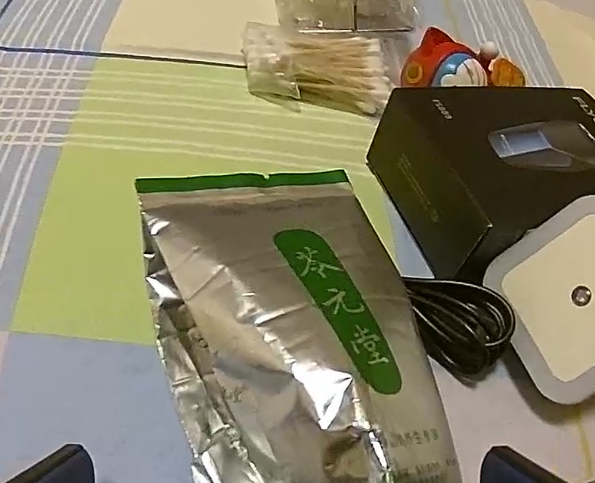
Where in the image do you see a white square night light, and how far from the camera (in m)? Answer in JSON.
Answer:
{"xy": [582, 302], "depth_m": 0.194}

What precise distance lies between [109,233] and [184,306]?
76 millimetres

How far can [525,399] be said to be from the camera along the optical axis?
0.681 feet

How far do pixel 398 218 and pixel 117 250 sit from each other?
0.388 feet

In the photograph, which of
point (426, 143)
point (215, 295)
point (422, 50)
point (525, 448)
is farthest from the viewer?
point (422, 50)

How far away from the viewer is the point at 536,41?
1.276 feet

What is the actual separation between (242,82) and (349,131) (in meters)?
0.06

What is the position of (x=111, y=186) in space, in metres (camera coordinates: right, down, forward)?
(-0.077, -0.024, 0.237)

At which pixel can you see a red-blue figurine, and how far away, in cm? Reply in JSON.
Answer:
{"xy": [463, 64], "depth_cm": 26.6}

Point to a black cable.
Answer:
(459, 317)

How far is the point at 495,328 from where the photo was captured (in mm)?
202

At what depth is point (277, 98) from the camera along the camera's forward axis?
0.29 m

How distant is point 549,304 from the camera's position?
0.20 metres

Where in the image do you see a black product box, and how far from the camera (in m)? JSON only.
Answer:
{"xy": [515, 175], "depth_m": 0.221}

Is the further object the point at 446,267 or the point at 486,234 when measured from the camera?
the point at 446,267

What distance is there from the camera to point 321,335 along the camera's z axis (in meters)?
0.15

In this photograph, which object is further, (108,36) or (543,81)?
(543,81)

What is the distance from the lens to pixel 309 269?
0.564 feet

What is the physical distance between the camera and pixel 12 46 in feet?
0.94

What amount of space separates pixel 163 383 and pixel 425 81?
0.594ft

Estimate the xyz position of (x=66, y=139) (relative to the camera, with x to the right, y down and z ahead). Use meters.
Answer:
(-0.103, -0.047, 0.250)
